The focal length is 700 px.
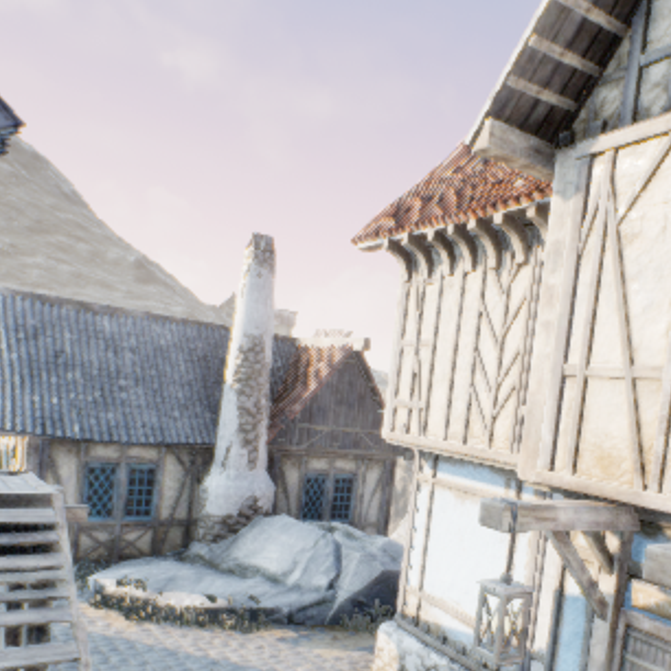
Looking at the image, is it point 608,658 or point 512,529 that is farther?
point 608,658

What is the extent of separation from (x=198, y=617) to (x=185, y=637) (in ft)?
1.75

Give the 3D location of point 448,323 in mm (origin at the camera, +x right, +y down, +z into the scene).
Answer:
(1605, -124, 9760)

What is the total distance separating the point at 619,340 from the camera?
5488 millimetres

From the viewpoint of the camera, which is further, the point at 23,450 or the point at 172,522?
the point at 172,522

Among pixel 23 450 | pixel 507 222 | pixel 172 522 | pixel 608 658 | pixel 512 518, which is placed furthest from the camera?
pixel 172 522

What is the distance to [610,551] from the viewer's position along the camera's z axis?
5.22 metres

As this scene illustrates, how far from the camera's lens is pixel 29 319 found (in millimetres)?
17475

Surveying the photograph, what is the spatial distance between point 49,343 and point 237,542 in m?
6.21

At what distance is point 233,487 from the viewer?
16.6 metres

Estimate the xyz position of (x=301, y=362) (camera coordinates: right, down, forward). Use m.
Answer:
(-0.83, 0.89, 20.06)

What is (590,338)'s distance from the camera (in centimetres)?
574

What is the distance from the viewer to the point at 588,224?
600cm

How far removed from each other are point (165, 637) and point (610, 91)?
1097 cm

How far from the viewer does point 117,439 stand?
16197 mm

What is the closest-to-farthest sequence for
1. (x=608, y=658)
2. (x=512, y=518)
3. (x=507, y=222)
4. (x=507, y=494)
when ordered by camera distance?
(x=512, y=518) < (x=608, y=658) < (x=507, y=222) < (x=507, y=494)

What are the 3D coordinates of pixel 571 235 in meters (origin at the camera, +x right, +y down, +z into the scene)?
(2.09, -0.85, 6.16)

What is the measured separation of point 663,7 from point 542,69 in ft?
3.46

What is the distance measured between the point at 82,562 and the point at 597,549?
13.8 m

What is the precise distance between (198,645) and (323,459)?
24.1 feet

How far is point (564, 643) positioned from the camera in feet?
18.5

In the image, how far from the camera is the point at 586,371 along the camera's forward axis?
5.71 metres

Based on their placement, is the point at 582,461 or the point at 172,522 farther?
the point at 172,522
